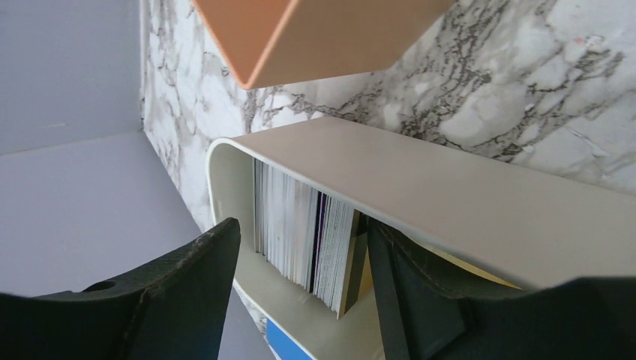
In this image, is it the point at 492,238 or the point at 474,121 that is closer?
the point at 492,238

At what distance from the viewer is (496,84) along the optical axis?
13.8 cm

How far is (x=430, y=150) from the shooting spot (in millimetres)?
158

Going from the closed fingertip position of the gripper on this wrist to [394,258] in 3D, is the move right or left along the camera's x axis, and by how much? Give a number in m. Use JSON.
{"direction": "right", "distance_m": 0.030}

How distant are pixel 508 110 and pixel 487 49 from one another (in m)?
0.027

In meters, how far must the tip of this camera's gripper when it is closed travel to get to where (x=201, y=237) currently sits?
0.049

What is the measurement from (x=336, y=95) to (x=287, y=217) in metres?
0.082

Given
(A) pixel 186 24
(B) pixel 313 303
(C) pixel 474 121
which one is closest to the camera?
(C) pixel 474 121

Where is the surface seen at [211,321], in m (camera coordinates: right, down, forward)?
(-0.036, 0.045, 0.107)

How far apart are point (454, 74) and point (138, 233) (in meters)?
0.475

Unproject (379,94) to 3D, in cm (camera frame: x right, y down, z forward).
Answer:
(3.3, -5.0, 18.2)

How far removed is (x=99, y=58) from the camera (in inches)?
16.37

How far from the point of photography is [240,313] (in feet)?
1.492

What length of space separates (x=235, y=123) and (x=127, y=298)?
0.855ft

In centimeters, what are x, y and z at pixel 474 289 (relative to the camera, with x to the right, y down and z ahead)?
(3.2, 2.2, 6.8)

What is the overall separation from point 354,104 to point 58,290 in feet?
1.431

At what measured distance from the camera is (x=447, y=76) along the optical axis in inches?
5.99

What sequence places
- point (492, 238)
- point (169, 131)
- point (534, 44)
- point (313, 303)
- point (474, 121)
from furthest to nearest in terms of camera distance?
point (169, 131), point (313, 303), point (474, 121), point (534, 44), point (492, 238)

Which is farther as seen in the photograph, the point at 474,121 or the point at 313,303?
the point at 313,303

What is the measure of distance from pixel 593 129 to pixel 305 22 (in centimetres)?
11.2

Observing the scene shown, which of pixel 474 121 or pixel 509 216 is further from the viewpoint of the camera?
pixel 474 121

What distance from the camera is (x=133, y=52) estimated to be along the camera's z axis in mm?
436

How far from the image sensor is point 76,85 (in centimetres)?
42.6

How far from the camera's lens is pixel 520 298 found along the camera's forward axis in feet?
0.138

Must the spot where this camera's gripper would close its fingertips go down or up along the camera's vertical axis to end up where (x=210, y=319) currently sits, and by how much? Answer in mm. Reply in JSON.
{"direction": "down", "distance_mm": 25}

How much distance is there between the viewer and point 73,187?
1.527 feet

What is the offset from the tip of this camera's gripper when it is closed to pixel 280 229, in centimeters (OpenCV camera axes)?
(-1.6, 0.8, 4.2)
